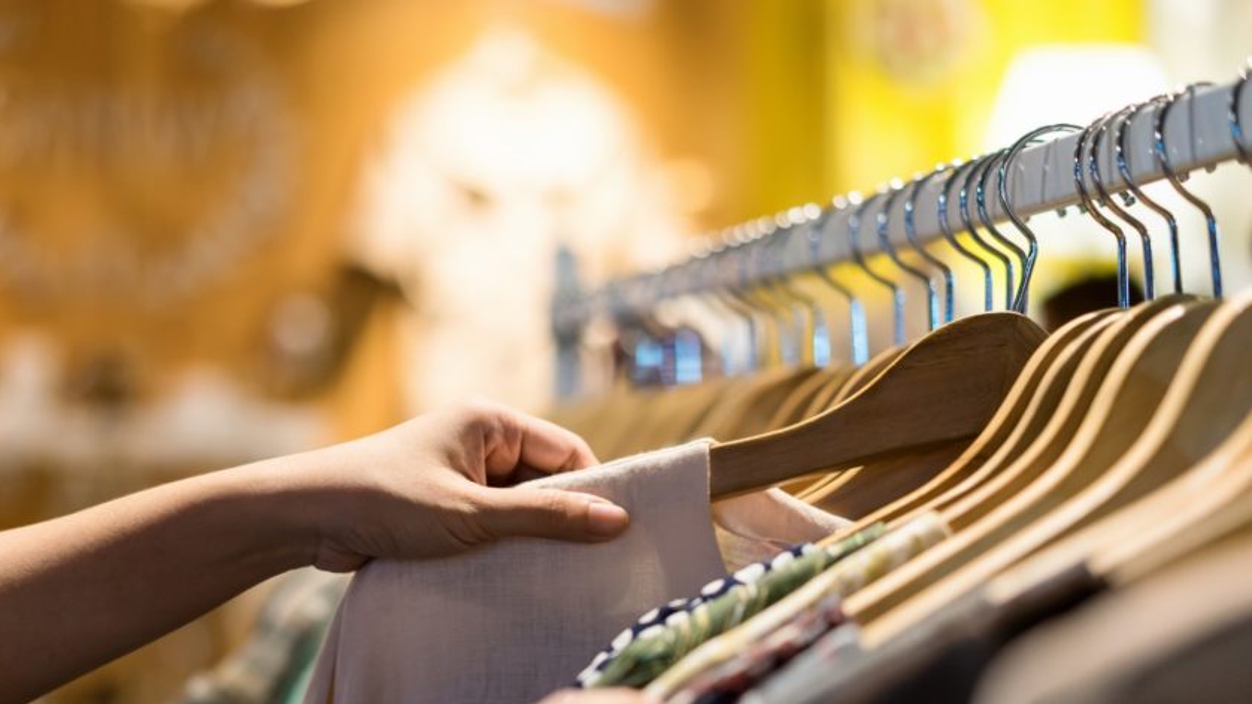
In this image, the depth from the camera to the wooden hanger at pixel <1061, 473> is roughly 103 centimetres.
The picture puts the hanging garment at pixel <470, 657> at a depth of 112 centimetres.
